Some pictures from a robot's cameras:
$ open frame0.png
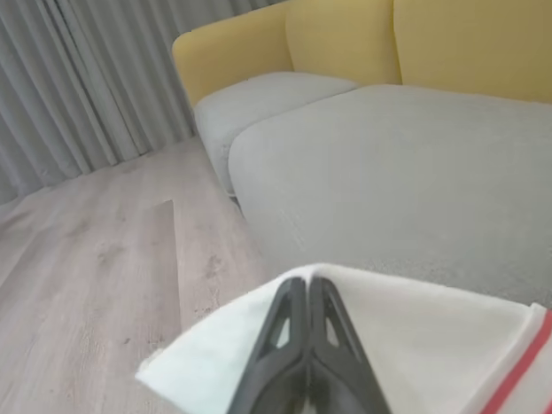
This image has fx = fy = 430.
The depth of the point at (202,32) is 2.44 m.
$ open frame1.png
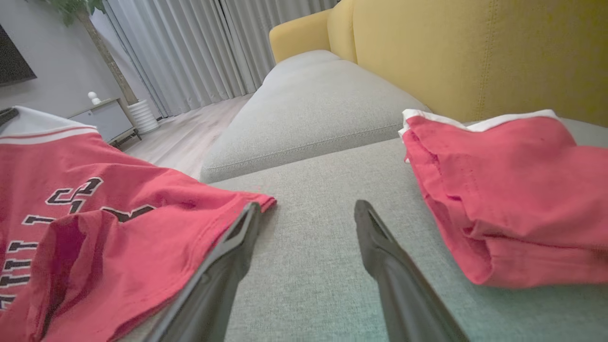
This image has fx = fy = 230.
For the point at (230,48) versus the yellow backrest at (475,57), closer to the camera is the yellow backrest at (475,57).
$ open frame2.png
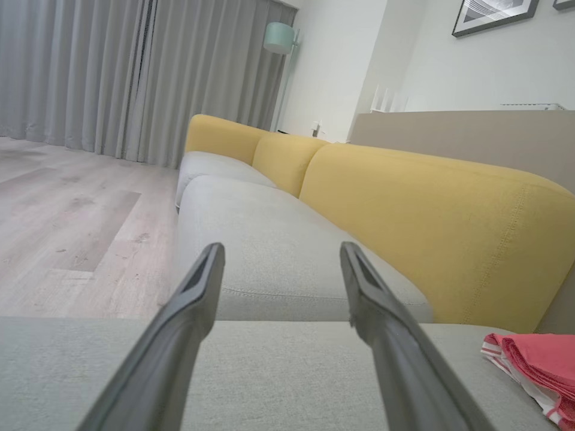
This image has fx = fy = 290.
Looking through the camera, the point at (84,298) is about 0.85 m away.
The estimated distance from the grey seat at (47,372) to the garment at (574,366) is 0.54 m.
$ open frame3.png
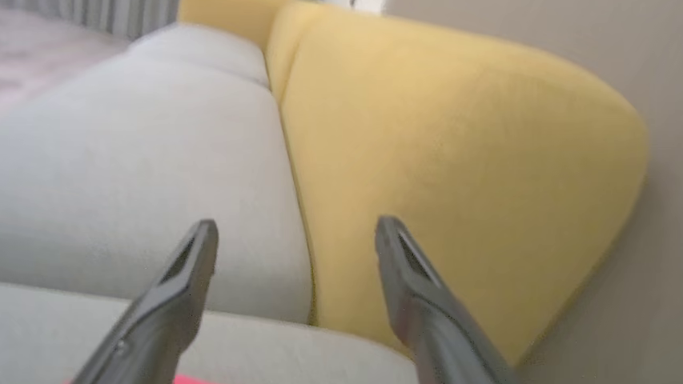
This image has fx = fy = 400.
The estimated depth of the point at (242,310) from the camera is 0.49 m.
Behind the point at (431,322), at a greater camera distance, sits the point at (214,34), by 2.04 m.
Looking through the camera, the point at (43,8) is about 2.81 m away.
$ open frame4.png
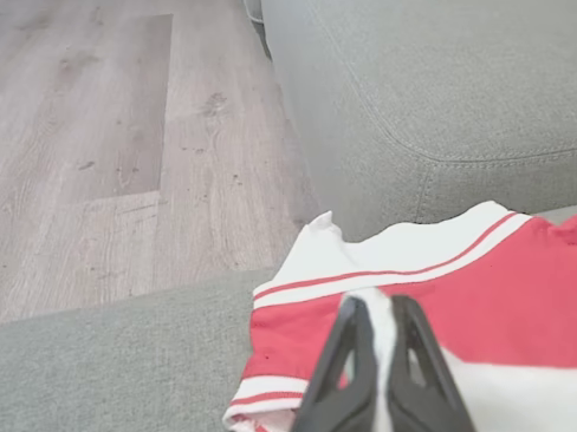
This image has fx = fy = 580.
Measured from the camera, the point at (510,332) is 0.23 m away.
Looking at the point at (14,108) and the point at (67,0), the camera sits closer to the point at (14,108).
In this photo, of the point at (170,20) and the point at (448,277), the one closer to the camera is the point at (448,277).
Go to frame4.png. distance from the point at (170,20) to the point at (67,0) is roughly 0.59 m
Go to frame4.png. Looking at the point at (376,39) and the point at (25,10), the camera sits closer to the point at (376,39).
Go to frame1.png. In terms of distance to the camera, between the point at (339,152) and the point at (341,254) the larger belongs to the point at (339,152).
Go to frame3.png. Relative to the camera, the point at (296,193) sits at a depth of 0.81 m.
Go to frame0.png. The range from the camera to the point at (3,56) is 2.97 m.
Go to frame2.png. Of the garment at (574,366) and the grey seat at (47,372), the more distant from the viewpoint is the garment.
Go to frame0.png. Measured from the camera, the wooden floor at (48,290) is 1.56 m away.
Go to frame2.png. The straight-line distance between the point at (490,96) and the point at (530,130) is 0.52 m.
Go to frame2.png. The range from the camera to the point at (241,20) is 3.19 m.
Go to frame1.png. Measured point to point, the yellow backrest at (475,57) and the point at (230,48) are 3.44 m apart.
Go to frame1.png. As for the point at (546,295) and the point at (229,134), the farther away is the point at (229,134).
